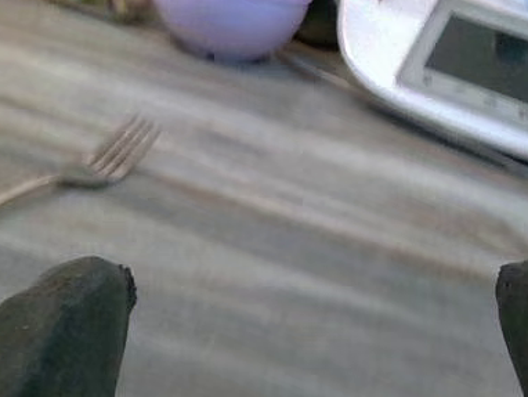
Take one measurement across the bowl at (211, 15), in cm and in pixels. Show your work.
Actual size ≈ 11.0 cm
Opposite edges: (153, 1), (291, 34)
Apparent size = √((291 - 153)² + (34 - 1)²) = 142 px
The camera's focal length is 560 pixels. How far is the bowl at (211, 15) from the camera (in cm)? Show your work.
Depth = focal length × actual size / apparent size = 560 × 11.0 / 142 = 43.4 cm
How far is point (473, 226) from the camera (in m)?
0.290
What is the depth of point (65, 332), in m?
0.071
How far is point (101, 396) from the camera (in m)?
0.082
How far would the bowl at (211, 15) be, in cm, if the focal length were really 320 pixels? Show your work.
Depth = focal length × actual size / apparent size = 320 × 11.0 / 142 = 24.8 cm
